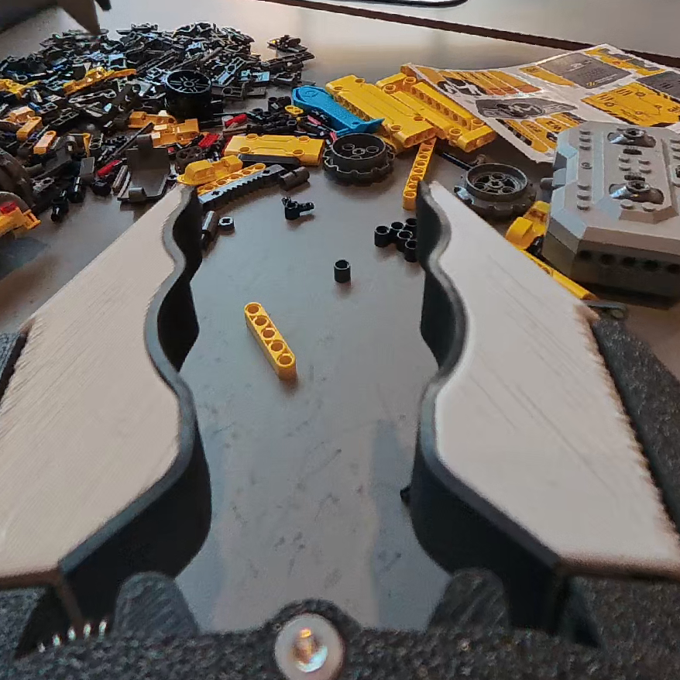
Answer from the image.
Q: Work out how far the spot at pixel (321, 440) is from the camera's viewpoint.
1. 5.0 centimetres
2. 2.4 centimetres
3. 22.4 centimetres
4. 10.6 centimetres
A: 3.
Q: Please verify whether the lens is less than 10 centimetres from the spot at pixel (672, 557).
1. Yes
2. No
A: 1.
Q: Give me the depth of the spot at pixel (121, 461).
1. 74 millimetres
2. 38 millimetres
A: 1.
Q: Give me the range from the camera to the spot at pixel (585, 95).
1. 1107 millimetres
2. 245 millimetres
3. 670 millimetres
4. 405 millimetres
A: 4.
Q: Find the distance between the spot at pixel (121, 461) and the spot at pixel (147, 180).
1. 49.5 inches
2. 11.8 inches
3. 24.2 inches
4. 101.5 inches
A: 2.
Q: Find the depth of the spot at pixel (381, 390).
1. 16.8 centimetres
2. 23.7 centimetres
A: 2.
